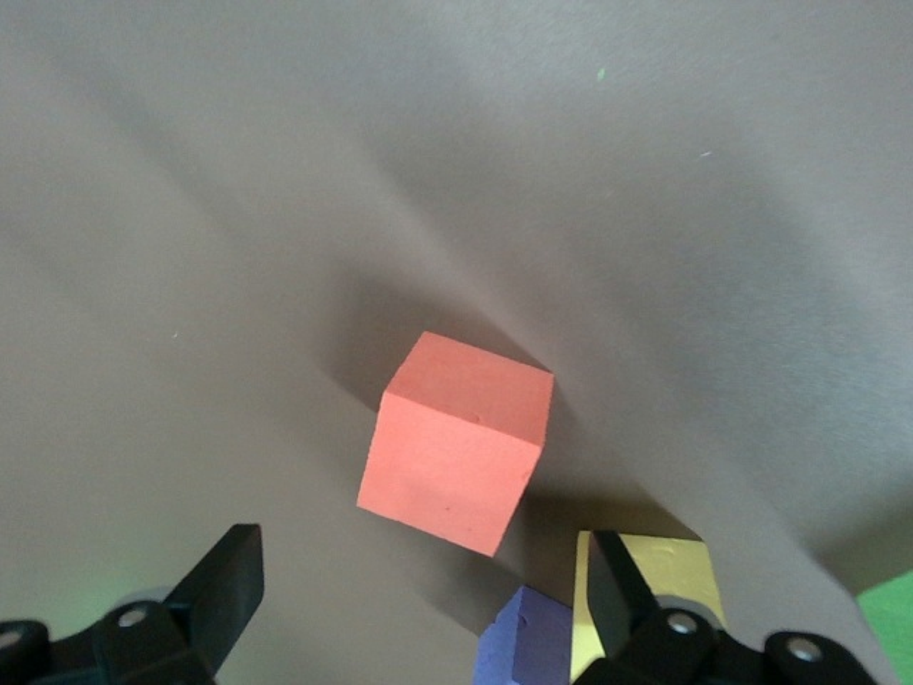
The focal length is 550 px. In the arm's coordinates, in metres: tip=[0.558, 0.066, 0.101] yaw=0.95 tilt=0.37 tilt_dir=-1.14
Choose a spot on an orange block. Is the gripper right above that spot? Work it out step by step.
Orange block: at (458, 441)
Spot straight below the gripper: (459, 459)
Error right in the picture ≈ -0.001 m
Error up in the picture ≈ 0.008 m
Picture right, in the arm's axes = (cos(yaw), sin(yaw)) = (cos(0.95), sin(0.95)) = (0.582, 0.813)
Picture up, in the arm's axes = (-sin(yaw), cos(yaw)) = (-0.813, 0.582)
Move = error right · picture right + error up · picture up = -0.001 · (0.582, 0.813) + 0.008 · (-0.813, 0.582) = (-0.007, 0.004) m
Target = tip + move = (0.558, 0.066) + (-0.007, 0.004) = (0.551, 0.070) m
Distance to move = √((-0.007)² + 0.004²) = 0.008 m
Lined up (within 0.02 m)? 0.008 < 0.02, so yes
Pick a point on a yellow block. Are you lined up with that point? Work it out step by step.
Yellow block: at (676, 567)
Spot straight below the gripper: (459, 459)
Error right in the picture ≈ 0.095 m
Error up in the picture ≈ -0.078 m
Picture right, in the arm's axes = (cos(yaw), sin(yaw)) = (cos(0.95), sin(0.95)) = (0.582, 0.813)
Picture up, in the arm's axes = (-sin(yaw), cos(yaw)) = (-0.813, 0.582)
Move = error right · picture right + error up · picture up = 0.095 · (0.582, 0.813) + (-0.078) · (-0.813, 0.582) = (0.119, 0.032) m
Target = tip + move = (0.558, 0.066) + (0.119, 0.032) = (0.677, 0.098) m
Distance to move = √(0.119² + 0.032²) = 0.123 m
Lined up (within 0.02 m)? 0.123 ≥ 0.02, so no
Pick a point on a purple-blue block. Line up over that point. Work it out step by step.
Purple-blue block: at (524, 648)
Spot straight below the gripper: (459, 459)
Error right in the picture ≈ 0.026 m
Error up in the picture ≈ -0.126 m
Picture right, in the arm's axes = (cos(yaw), sin(yaw)) = (cos(0.95), sin(0.95)) = (0.582, 0.813)
Picture up, in the arm's axes = (-sin(yaw), cos(yaw)) = (-0.813, 0.582)
Move = error right · picture right + error up · picture up = 0.026 · (0.582, 0.813) + (-0.126) · (-0.813, 0.582) = (0.118, -0.052) m
Target = tip + move = (0.558, 0.066) + (0.118, -0.052) = (0.676, 0.014) m
Distance to move = √(0.118² + (-0.052)²) = 0.129 m
Lined up before moving (within 0.02 m)? 0.129 ≥ 0.02, so no
